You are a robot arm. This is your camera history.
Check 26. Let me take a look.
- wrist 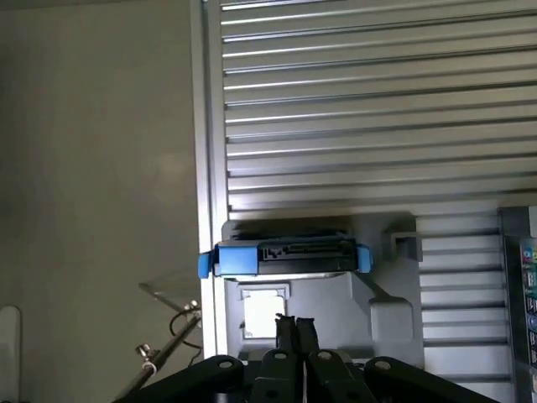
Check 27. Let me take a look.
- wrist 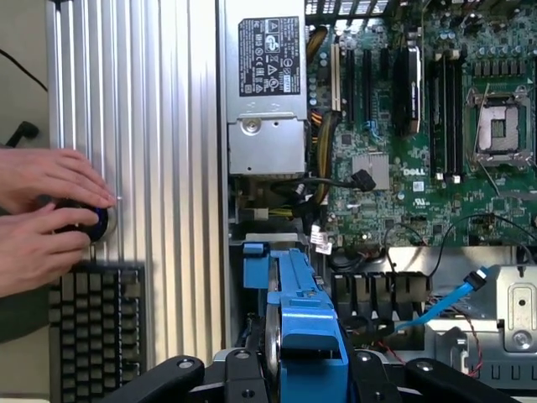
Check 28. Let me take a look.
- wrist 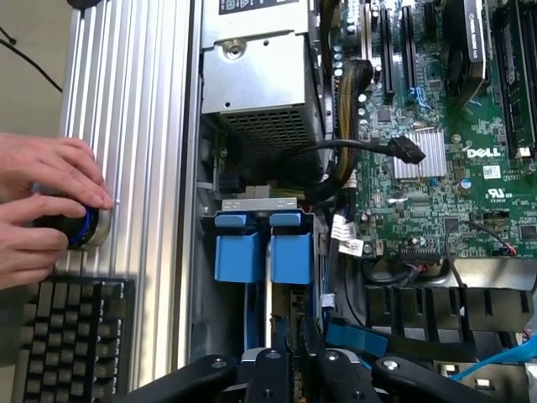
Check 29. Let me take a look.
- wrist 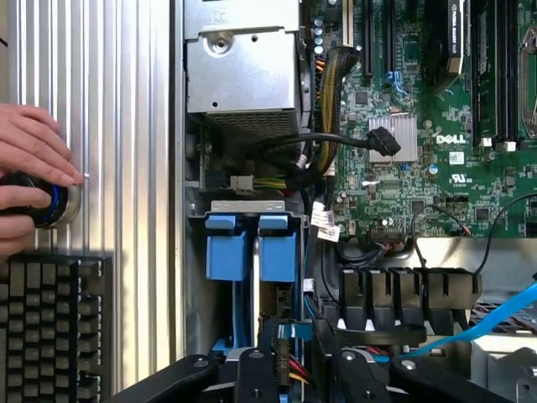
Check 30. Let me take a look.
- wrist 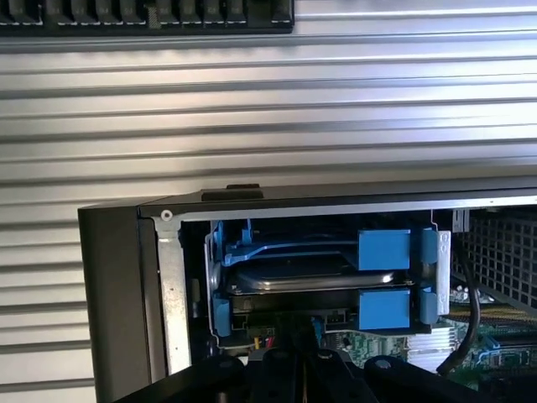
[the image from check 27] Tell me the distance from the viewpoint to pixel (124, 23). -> 0.46m
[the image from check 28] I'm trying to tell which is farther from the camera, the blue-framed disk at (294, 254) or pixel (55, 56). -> Pixel (55, 56)
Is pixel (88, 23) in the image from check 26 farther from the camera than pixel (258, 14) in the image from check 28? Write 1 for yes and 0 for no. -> 1
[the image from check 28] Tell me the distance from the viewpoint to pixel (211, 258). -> 0.21m
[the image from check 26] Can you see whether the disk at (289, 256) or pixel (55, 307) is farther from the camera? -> Pixel (55, 307)
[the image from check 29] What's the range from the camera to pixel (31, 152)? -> 0.33m
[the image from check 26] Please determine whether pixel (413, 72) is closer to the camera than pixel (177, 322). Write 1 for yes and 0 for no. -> 1
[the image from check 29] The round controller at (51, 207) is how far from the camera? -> 0.36m
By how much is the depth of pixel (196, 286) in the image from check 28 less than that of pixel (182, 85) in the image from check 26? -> 1.09m
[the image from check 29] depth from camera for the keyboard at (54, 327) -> 0.35m
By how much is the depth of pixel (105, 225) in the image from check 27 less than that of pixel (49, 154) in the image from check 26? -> 0.89m
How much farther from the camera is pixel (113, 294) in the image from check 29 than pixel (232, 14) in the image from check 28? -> 0.17m
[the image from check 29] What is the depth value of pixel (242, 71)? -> 0.19m
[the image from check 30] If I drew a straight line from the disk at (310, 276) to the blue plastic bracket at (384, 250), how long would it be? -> 0.04m
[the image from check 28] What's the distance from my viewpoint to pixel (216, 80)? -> 0.20m
